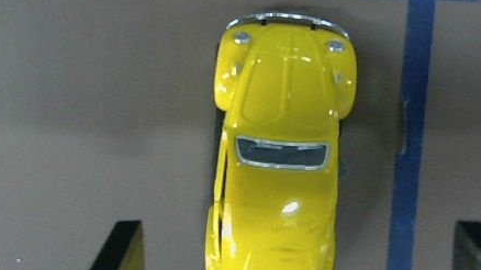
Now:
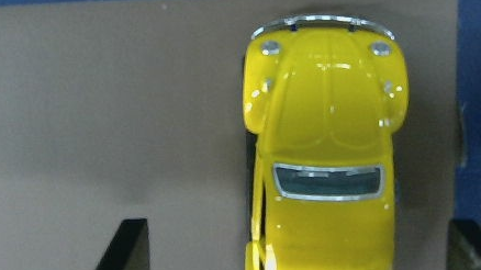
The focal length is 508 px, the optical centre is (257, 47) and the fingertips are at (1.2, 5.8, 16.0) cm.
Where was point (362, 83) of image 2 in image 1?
[317, 74]
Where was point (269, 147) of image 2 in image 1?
[233, 122]
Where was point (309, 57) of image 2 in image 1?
[273, 48]
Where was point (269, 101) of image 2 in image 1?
[236, 83]
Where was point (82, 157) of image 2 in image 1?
[71, 119]
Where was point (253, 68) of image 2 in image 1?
[225, 54]
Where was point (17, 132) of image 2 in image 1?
[14, 94]
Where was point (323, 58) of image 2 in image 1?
[285, 50]
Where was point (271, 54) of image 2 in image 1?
[242, 43]
